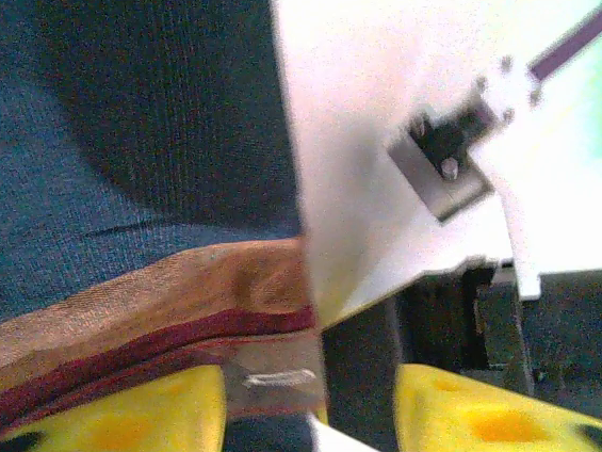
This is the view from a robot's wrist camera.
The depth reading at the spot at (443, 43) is 0.212 metres.
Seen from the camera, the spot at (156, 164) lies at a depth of 0.146 metres.
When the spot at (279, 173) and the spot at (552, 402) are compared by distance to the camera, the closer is the spot at (552, 402).
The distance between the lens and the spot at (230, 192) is 0.165 metres.
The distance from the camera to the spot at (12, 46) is 0.119 metres.
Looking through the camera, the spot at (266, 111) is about 0.167 metres away.
